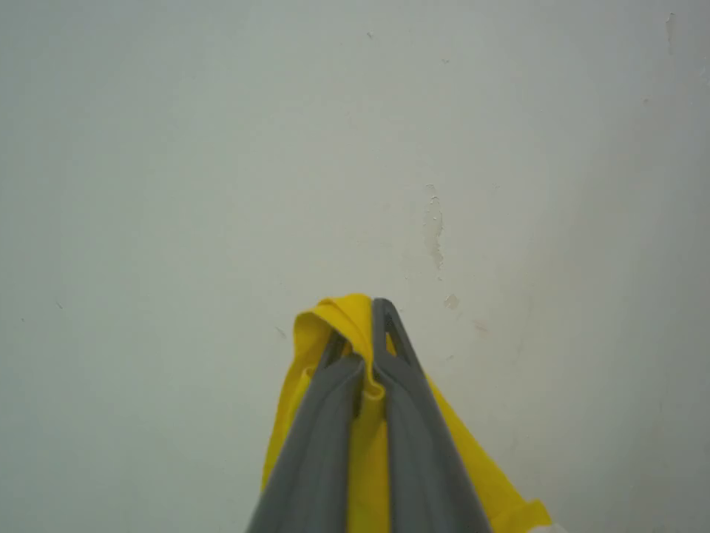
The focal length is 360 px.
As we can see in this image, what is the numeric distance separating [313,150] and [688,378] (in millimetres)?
524

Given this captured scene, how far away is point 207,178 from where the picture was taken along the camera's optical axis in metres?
0.373

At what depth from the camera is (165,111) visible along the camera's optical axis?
36.7 centimetres

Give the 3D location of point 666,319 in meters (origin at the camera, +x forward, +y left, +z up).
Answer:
(0.412, -0.373, -0.064)

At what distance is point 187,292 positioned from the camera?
1.189 feet

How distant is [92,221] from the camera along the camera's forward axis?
36.6 cm

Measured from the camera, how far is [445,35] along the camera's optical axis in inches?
15.55

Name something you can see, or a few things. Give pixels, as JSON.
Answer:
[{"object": "yellow T-shirt", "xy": [306, 348]}]

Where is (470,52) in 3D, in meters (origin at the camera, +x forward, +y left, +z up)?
(0.399, -0.129, 0.243)

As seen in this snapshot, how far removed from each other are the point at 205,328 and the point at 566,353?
1.257 feet

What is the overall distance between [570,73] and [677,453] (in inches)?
19.02

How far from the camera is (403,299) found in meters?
0.394

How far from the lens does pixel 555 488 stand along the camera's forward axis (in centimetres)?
40.4

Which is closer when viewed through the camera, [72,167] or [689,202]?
[72,167]

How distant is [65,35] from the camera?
350 millimetres

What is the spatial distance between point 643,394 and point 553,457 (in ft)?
0.445
